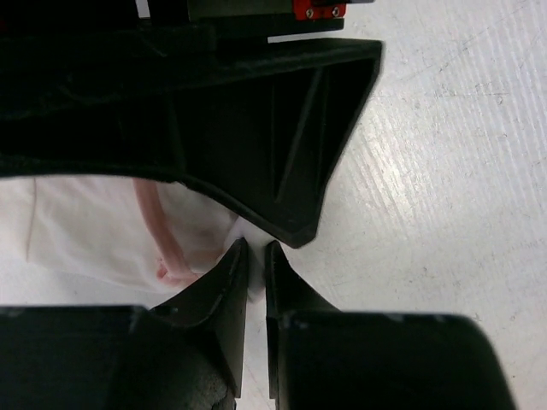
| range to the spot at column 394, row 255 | 17.2 cm |
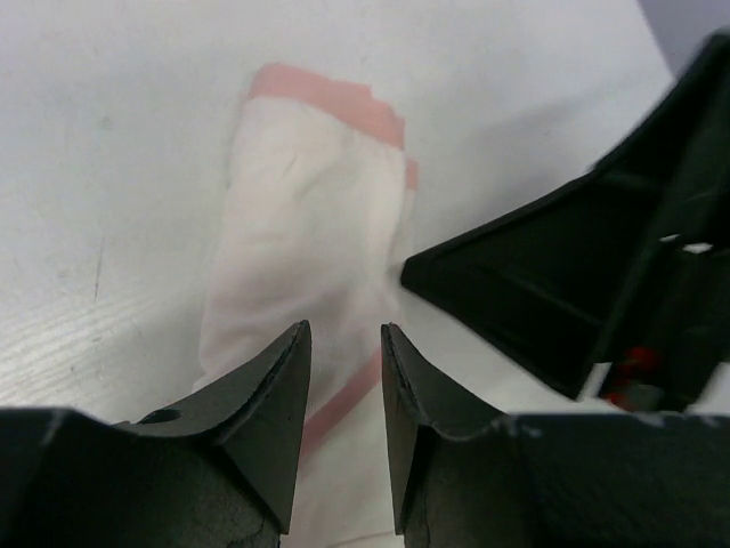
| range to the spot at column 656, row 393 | 11.6 cm |
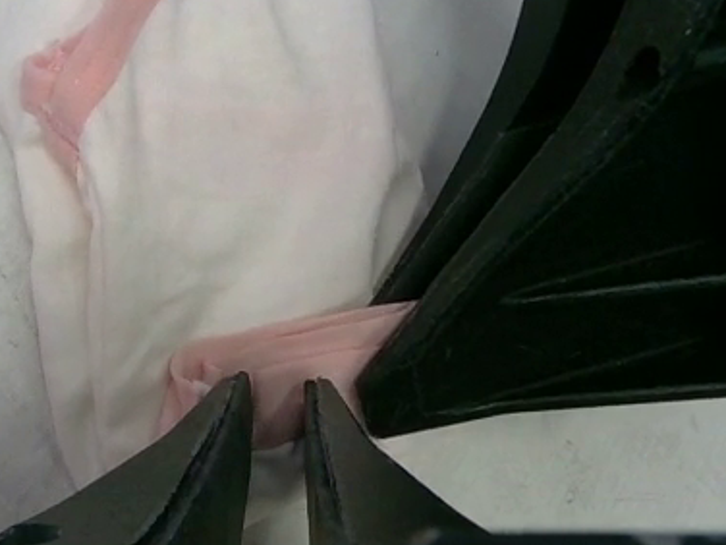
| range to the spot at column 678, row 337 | 14.9 cm |
